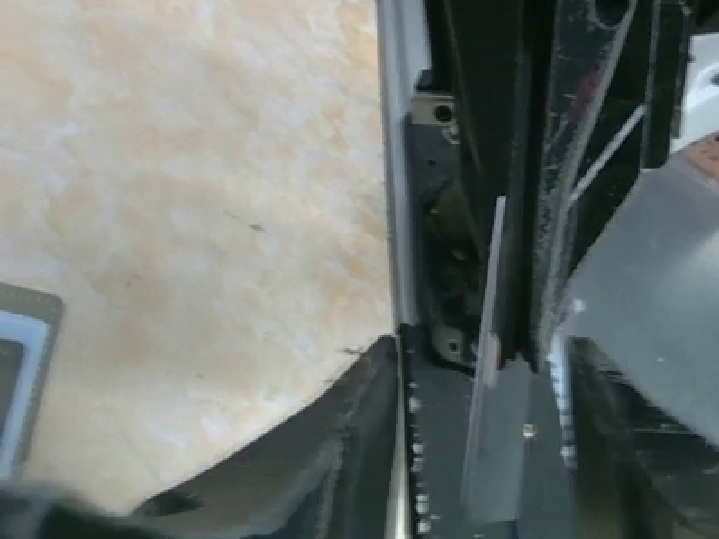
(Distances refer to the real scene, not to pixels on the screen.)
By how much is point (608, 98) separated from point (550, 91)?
3.2 centimetres

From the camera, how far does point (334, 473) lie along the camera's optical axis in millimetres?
84

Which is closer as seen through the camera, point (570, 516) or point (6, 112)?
point (6, 112)

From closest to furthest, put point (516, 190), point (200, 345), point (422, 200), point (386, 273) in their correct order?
1. point (516, 190)
2. point (200, 345)
3. point (386, 273)
4. point (422, 200)

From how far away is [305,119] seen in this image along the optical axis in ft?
1.575

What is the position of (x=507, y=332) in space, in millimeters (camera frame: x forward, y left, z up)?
(167, -32, -14)

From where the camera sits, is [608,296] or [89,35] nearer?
[89,35]

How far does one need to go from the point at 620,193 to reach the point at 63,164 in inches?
10.04

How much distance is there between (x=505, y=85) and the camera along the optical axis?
168 millimetres

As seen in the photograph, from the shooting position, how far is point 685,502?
6.8cm

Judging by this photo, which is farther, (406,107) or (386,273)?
(406,107)

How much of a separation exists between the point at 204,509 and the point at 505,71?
0.407 ft

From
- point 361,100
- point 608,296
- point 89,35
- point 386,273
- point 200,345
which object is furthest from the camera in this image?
point 608,296

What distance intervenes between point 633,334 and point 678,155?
14.19 inches

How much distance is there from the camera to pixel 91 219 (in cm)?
35.5

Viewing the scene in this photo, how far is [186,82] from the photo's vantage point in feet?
1.428

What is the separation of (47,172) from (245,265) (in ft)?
0.311

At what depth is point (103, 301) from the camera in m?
0.337

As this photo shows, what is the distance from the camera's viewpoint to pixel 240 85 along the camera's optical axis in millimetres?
462

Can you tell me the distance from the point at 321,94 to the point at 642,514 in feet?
1.498

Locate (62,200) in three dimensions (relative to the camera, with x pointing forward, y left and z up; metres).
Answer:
(0.351, 0.123, 0.029)

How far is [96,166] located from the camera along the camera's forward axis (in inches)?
14.63

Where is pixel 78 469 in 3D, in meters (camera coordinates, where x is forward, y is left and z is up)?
(0.296, 0.098, -0.071)
